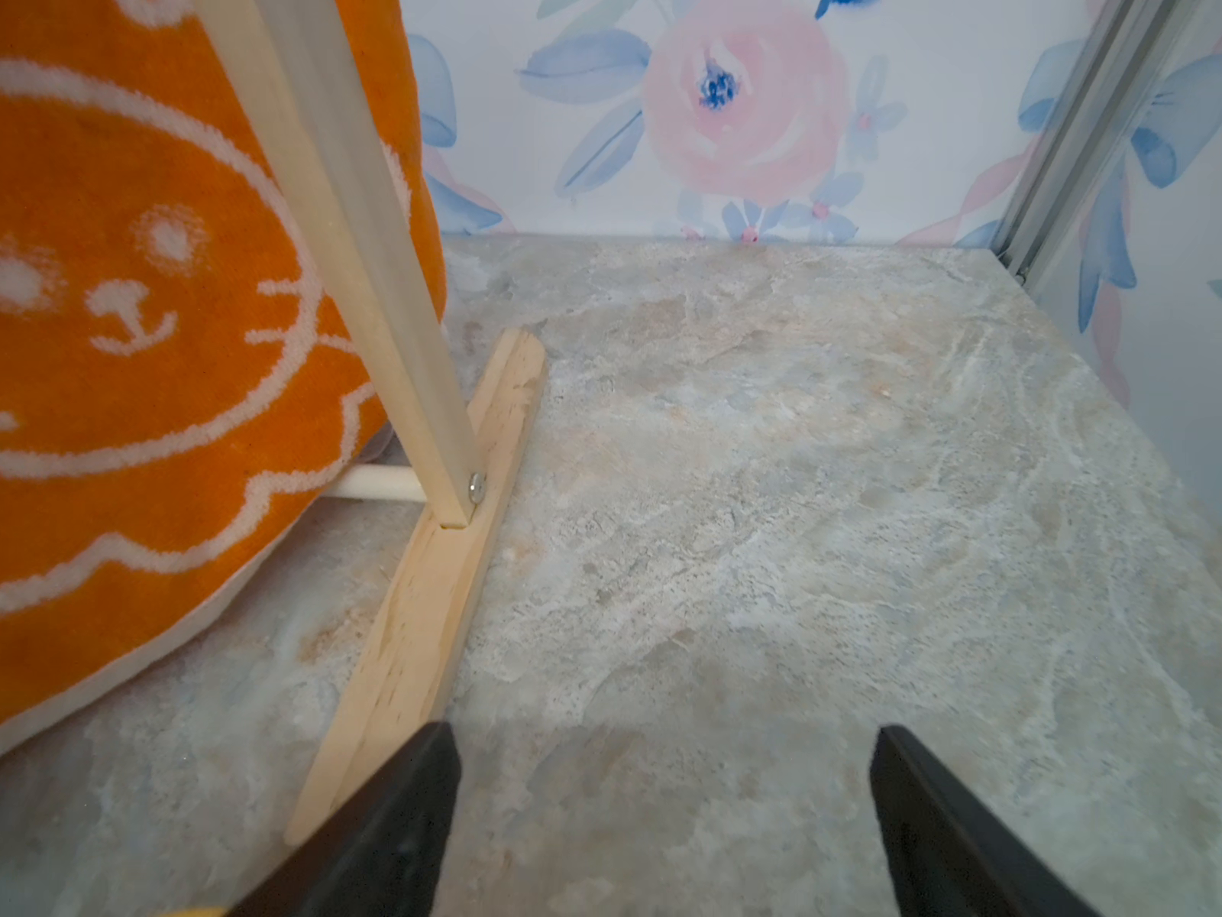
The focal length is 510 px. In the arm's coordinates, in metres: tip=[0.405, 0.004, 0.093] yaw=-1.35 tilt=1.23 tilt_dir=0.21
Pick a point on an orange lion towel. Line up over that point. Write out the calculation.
Orange lion towel: pixel (176, 403)
Spot straight below the gripper: (669, 842)
Error right in the image ≈ -0.156 m
Error up in the image ≈ 0.091 m
Image right, in the arm's axes = (cos(yaw), sin(yaw)) = (cos(-1.35), sin(-1.35)) = (0.219, -0.976)
Image up, in the arm's axes = (-sin(yaw), cos(yaw)) = (0.976, 0.219)
Move = error right * image right + error up * image up = -0.156 * (0.219, -0.976) + 0.091 * (0.976, 0.219) = (0.055, 0.172) m
New position = tip + move = (0.405, 0.004) + (0.055, 0.172) = (0.460, 0.176) m
Length of the move = sqrt(0.055^2 + 0.172^2) = 0.181 m
Already lined up (within 0.02 m)? 0.181 >= 0.02, so no
